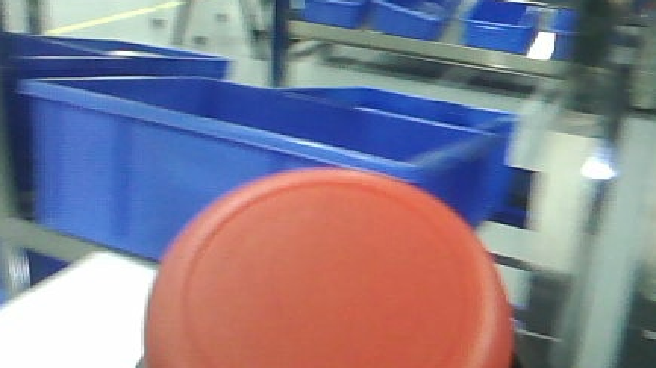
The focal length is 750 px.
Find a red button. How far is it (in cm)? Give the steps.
Location: (326, 324)
Opposite edges: (146, 333), (512, 333)
Size in the image = 512 − 146 = 366 px
Real size ≈ 3.8 cm
Distance from the camera = focal length × real size / size in the image = 750 × 3.8 / 366 = 7.8 cm
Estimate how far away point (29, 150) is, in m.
0.912
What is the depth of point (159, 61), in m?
1.325
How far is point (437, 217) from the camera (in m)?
0.087
